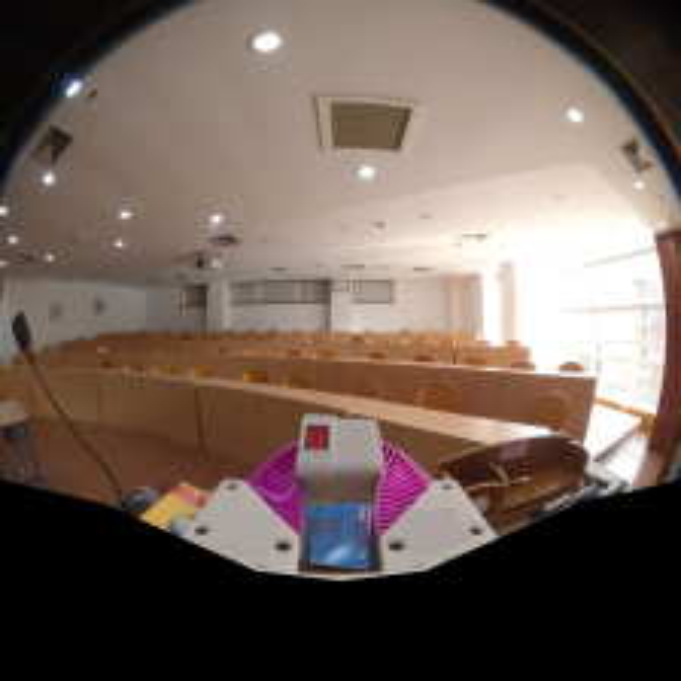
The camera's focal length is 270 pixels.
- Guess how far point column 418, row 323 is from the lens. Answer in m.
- 7.018 meters or so.
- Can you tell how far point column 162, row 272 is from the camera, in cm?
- I'd estimate 456.2 centimeters.
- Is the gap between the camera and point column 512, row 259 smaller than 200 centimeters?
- No
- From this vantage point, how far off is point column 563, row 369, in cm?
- I'd estimate 214.0 centimeters.
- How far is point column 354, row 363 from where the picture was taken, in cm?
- Estimated at 309.1 centimeters.
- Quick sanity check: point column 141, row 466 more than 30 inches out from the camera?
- Yes
